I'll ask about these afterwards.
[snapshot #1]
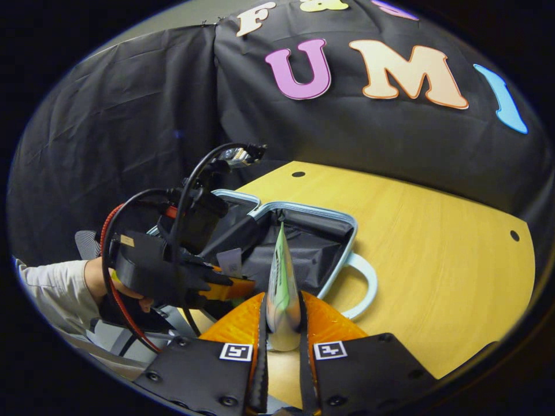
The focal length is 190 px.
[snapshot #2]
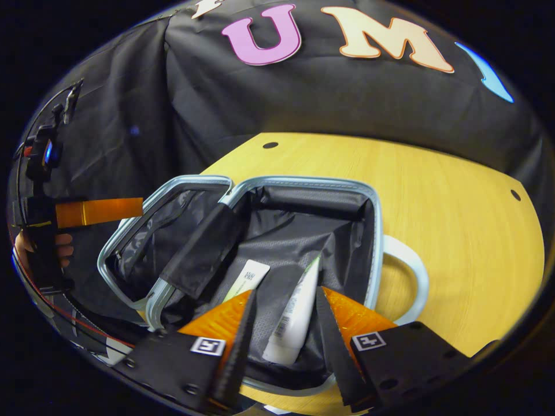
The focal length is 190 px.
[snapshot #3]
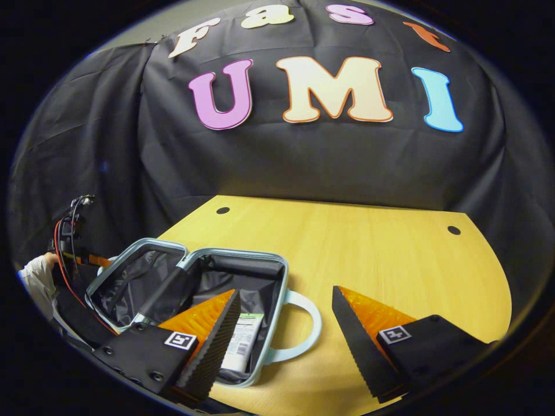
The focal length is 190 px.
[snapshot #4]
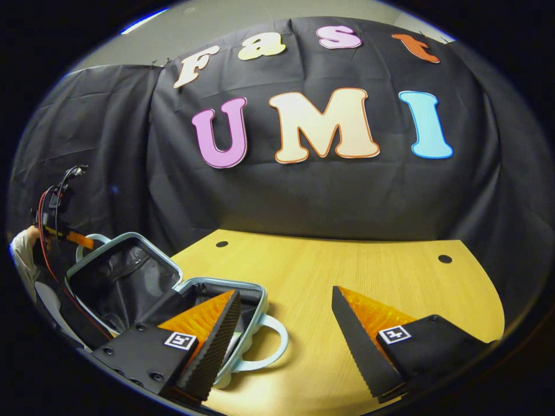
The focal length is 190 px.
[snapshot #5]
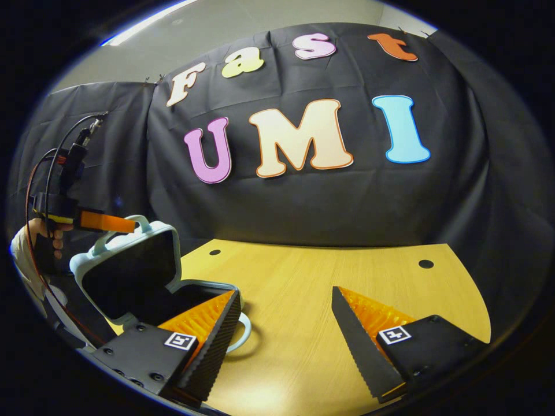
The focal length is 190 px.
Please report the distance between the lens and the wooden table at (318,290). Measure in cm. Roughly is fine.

The camera is 47cm from the wooden table at (318,290).

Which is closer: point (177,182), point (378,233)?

Point (378,233) sits closer.

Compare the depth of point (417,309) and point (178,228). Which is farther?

Point (178,228), it's more distant.

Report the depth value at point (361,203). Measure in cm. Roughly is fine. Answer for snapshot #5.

62cm.

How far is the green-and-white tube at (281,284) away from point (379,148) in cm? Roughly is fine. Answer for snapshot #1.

approx 67cm

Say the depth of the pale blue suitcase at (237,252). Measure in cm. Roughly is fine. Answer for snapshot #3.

Maybe 37cm.

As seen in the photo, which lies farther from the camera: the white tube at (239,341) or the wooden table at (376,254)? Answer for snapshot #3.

The wooden table is deeper.

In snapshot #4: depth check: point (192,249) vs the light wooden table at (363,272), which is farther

Looks like point (192,249).

